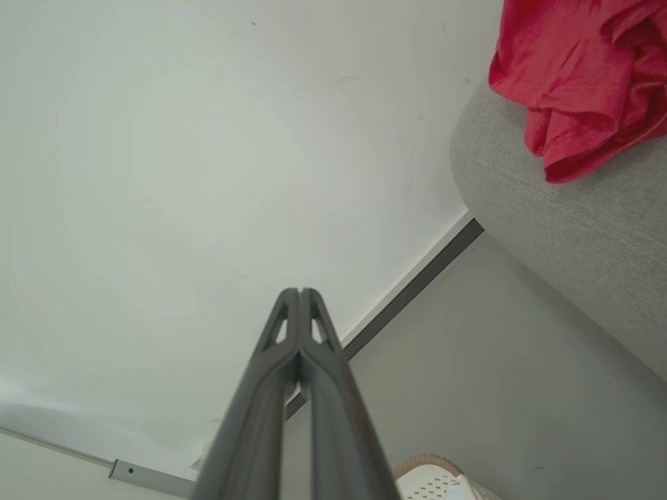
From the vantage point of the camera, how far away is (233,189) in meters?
0.644

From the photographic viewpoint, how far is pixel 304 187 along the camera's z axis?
0.664 metres

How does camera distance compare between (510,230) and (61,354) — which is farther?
(61,354)

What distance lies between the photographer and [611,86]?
7.67 inches

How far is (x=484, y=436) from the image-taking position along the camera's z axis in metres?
0.527

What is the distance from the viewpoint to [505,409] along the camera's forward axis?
528 millimetres

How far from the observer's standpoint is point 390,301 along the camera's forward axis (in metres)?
0.800

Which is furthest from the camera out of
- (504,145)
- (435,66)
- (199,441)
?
(199,441)

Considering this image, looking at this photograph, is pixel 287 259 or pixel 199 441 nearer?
pixel 287 259

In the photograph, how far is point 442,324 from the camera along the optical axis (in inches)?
28.23

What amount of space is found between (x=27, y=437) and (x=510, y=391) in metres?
1.065

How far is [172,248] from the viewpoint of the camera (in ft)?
2.226

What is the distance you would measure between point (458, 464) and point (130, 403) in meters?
0.842

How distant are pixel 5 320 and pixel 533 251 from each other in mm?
1026

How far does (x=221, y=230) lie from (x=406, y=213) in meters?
0.381

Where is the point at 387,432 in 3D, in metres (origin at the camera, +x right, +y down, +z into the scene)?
(0.109, 0.374, 0.673)

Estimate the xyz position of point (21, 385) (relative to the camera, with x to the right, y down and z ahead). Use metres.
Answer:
(-0.833, 0.360, 0.779)

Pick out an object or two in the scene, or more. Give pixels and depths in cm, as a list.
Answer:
- seat [624, 229]: 21.2 cm
